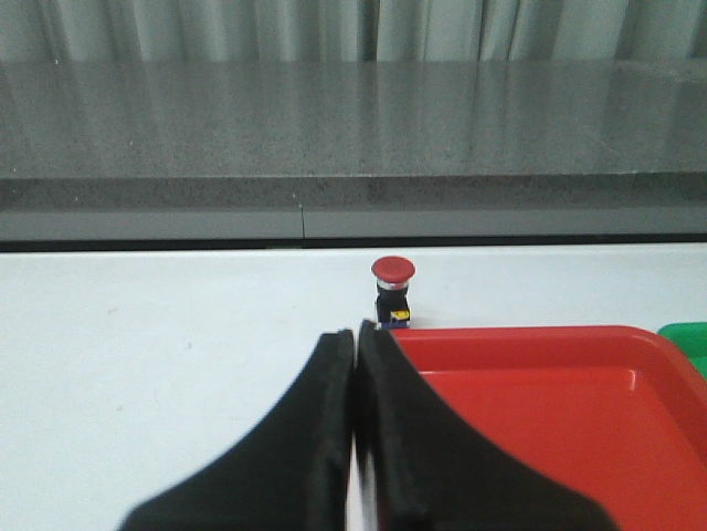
Query: Determine the distance from the surface at column 673, row 416 to the surface at column 14, row 271. (Unit: meters) Answer in a sentence.
Result: Between the surface at column 673, row 416 and the surface at column 14, row 271, the distance is 0.666 metres.
Query: Quick one: depth of the surface at column 673, row 416 (meters)? Answer in a sentence.
Result: Seen from the camera, the surface at column 673, row 416 lies at a depth of 0.423 metres.
Query: In terms of depth, which comes first from the camera: the surface at column 684, row 34 or the surface at column 240, row 416? Answer in a sentence.
Result: Of the surface at column 684, row 34 and the surface at column 240, row 416, the camera is closer to the surface at column 240, row 416.
Query: What's the z-distance of the surface at column 533, row 63 from the camera (meters)? Answer in a sentence.
Result: The surface at column 533, row 63 sits 1.103 metres from the camera.
Query: How much more distant than the surface at column 396, row 433 is the surface at column 14, row 271 (meters)? Answer in a sentence.
Result: Relative to the camera, the surface at column 14, row 271 is deeper than the surface at column 396, row 433 by 0.539 metres.
Query: Between the surface at column 322, row 199 and the surface at column 533, row 63, how far is it (meters)? Answer in a sentence.
Result: The segment joining the surface at column 533, row 63 and the surface at column 322, row 199 has a length of 0.694 metres.
Query: How far is the surface at column 240, row 416 from the surface at column 684, row 34 (meters)? Answer in a sentence.
Result: The 3D distance between the surface at column 240, row 416 and the surface at column 684, row 34 comes to 1.178 metres.
